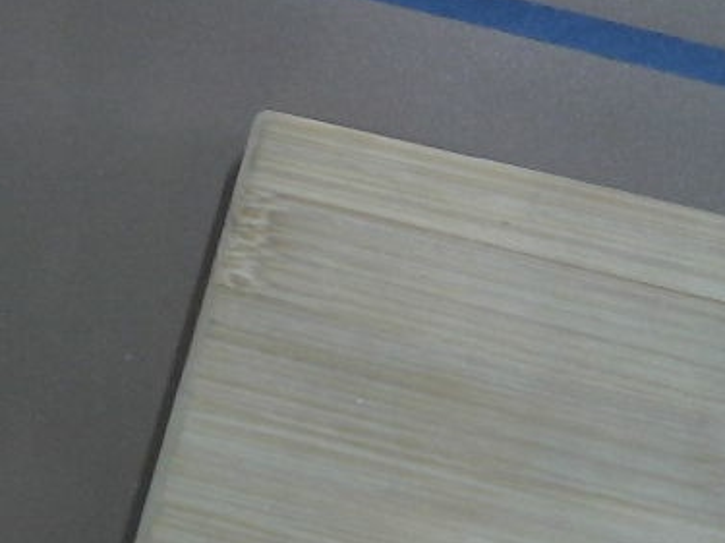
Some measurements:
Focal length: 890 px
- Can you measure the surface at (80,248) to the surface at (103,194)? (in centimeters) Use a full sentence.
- The vector from the surface at (80,248) to the surface at (103,194) has a length of 1.4 cm.
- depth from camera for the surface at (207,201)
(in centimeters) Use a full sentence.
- The scene depth at the surface at (207,201) is 20.5 cm.
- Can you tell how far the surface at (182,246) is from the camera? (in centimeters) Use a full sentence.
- The photo places the surface at (182,246) at a depth of 20.2 cm.
